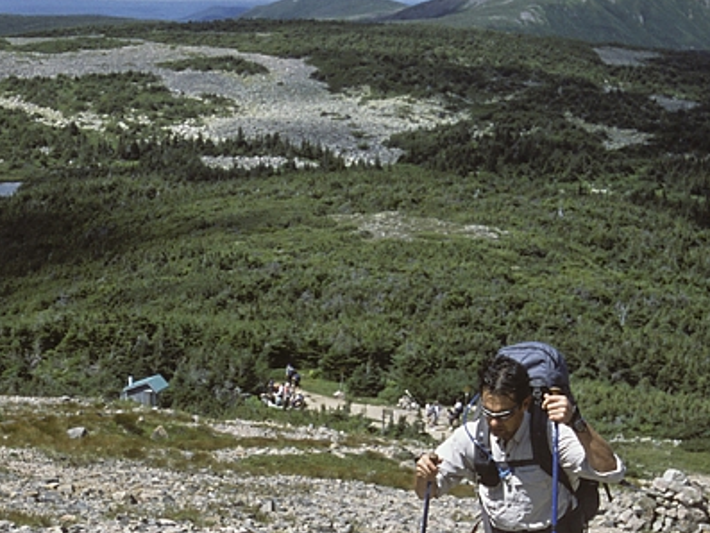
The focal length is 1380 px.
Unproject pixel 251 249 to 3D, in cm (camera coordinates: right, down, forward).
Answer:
(-556, -88, 7338)

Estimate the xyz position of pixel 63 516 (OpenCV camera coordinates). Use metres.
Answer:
(-4.18, 3.58, 19.32)

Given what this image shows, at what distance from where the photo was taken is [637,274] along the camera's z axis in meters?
73.8

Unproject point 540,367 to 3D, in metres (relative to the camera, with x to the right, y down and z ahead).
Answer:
(1.07, 0.60, 8.24)

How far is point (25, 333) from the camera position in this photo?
176 feet

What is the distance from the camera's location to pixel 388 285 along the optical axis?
211ft

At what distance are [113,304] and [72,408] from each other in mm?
27875

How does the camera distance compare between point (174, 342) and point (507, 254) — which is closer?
point (174, 342)

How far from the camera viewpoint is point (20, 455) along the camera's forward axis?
25.2 metres

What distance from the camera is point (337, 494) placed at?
24889 millimetres

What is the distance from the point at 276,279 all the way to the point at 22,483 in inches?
1753

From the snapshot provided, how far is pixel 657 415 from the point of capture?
152 feet

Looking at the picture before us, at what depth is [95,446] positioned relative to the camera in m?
28.1

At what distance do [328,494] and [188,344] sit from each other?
26.1m

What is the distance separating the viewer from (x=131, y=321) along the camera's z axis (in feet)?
181

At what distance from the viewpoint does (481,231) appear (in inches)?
3170

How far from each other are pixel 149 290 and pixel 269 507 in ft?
143

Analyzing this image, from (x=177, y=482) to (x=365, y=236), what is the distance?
176 ft

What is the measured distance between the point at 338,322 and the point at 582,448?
49.3 meters
